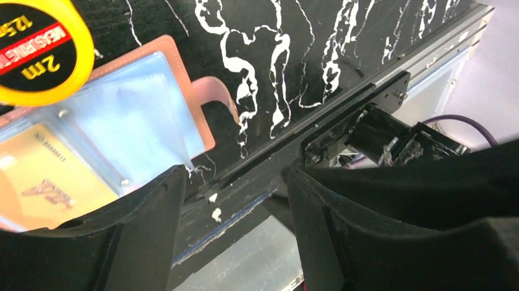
The yellow tape measure @ (31, 43) lies to the gripper's left.
Depth-wise, along the approach, the gold-tan card @ (35, 184) lies in front of the fingers by 0.006 m.
The lateral shift required before the jaws line up with the gold-tan card @ (35, 184) is 0.124 m left.
In the pointing direction, the distance still to close between the jaws and the yellow tape measure @ (31, 43) is 0.028 m.
